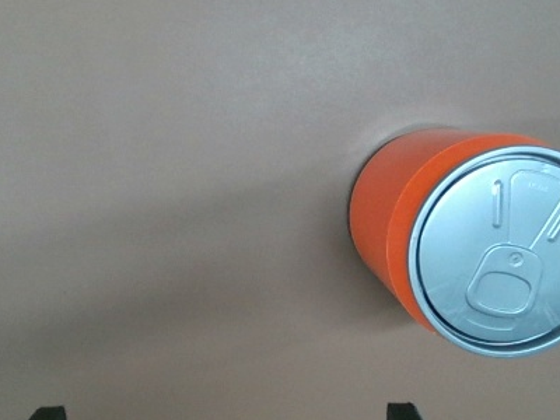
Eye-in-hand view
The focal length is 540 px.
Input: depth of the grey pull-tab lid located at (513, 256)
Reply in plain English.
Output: About 42.0 centimeters.
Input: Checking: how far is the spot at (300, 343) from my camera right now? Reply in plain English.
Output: I'd say 64.0 centimeters.
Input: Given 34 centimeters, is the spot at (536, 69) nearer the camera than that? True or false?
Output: False
